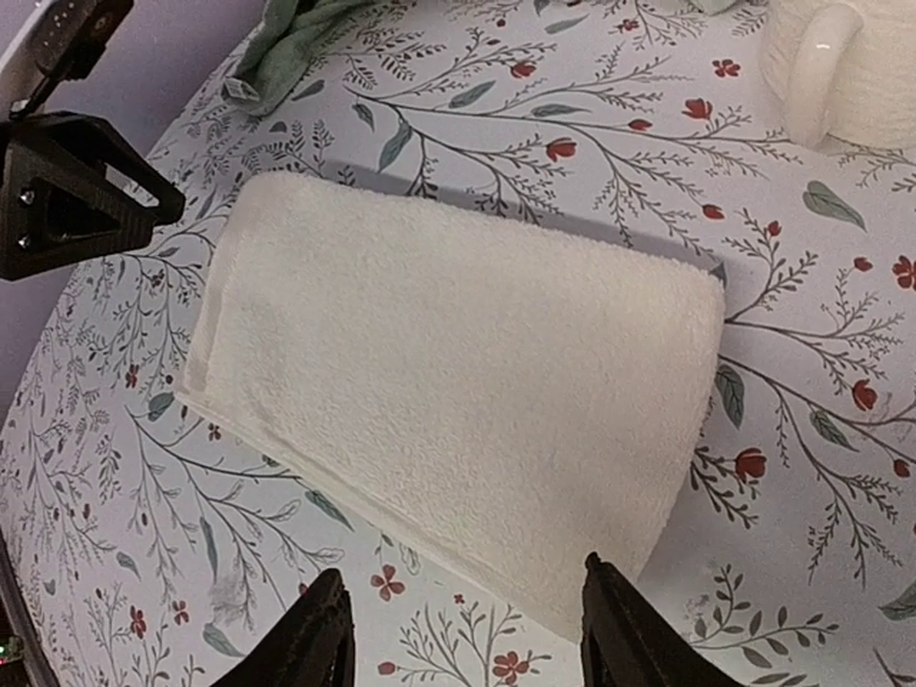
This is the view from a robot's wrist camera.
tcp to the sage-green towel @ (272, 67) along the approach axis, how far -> 34.7 centimeters.
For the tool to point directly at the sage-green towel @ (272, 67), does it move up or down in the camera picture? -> Up.
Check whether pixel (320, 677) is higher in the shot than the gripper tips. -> No.
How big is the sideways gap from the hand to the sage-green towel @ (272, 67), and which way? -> 15.7 centimeters left.
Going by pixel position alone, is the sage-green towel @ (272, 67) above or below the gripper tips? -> Above.
